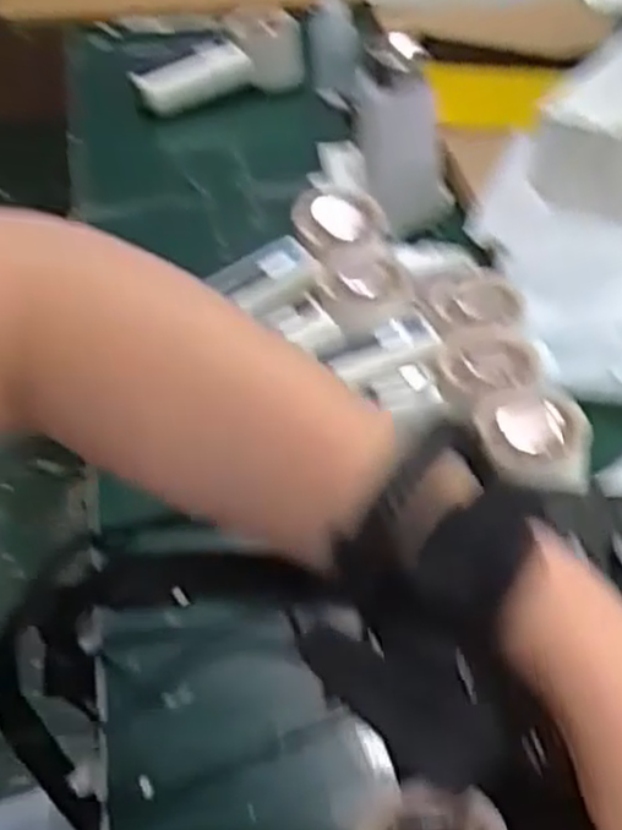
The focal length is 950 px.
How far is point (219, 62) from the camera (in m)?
0.859
